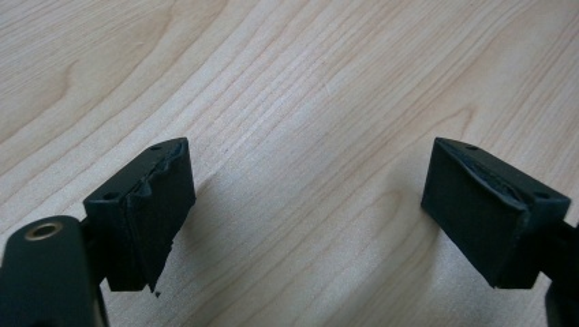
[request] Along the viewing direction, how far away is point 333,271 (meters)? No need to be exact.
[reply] 0.09 m
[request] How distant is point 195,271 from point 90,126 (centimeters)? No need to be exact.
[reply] 7 cm
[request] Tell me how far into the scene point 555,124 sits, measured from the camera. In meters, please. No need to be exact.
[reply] 0.11 m
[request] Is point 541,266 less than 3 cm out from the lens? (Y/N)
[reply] N
